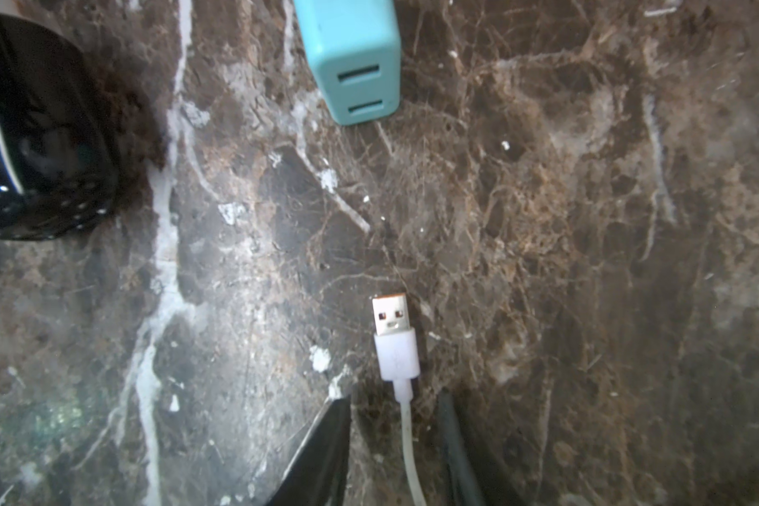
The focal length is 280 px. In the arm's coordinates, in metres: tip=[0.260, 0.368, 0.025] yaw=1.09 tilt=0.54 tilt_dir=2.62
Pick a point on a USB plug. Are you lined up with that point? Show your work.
USB plug: pixel (394, 334)
Where the gripper would land: (395, 402)
Gap right in the picture ≈ -0.001 m
Gap up in the picture ≈ 0.023 m
Picture right, in the arm's axes = (cos(yaw), sin(yaw)) = (cos(1.09), sin(1.09)) = (0.462, 0.887)
Picture up, in the arm's axes = (-sin(yaw), cos(yaw)) = (-0.887, 0.462)
Move = gap right · picture right + gap up · picture up = -0.001 · (0.462, 0.887) + 0.023 · (-0.887, 0.462) = (-0.021, 0.010) m
Goal = tip + move = (0.260, 0.368) + (-0.021, 0.010) = (0.239, 0.378) m
Length of the move = √((-0.021)² + 0.010²) = 0.023 m
Lined up (within 0.02 m)? 0.023 ≥ 0.02, so no
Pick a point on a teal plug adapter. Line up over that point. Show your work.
Teal plug adapter: pixel (353, 57)
Where the gripper would land: (395, 402)
Gap right in the picture ≈ -0.012 m
Gap up in the picture ≈ 0.097 m
Picture right, in the arm's axes = (cos(yaw), sin(yaw)) = (cos(1.09), sin(1.09)) = (0.462, 0.887)
Picture up, in the arm's axes = (-sin(yaw), cos(yaw)) = (-0.887, 0.462)
Move = gap right · picture right + gap up · picture up = -0.012 · (0.462, 0.887) + 0.097 · (-0.887, 0.462) = (-0.092, 0.034) m
Goal = tip + move = (0.260, 0.368) + (-0.092, 0.034) = (0.168, 0.402) m
Length of the move = √((-0.092)² + 0.034²) = 0.098 m
Lined up before the move (within 0.02 m)? 0.098 ≥ 0.02, so no
